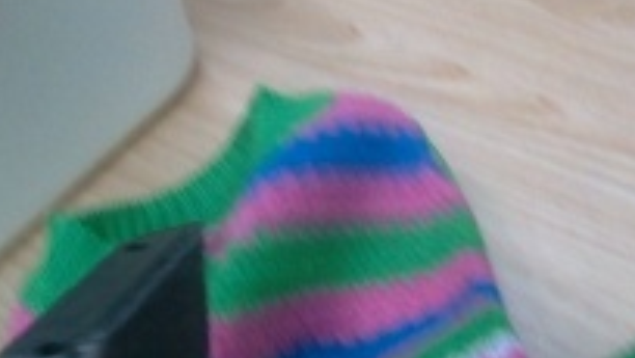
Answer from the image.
**Question:** Compute the depth of the spot at pixel (275, 185) in camera coordinates. In inches, please. Number only.
**Answer:** 7.1

**Question:** how far apart the spot at pixel (119, 272) and the spot at pixel (228, 297)
In inches, please. Number only.
**Answer:** 3.2

**Question:** The spot at pixel (228, 297) and the spot at pixel (555, 219): which one is nearer to the camera?
**Answer:** spot at pixel (228, 297)

**Question:** In this picture, how far from the camera is the spot at pixel (596, 185) (inches)? Number only.
**Answer:** 8.6

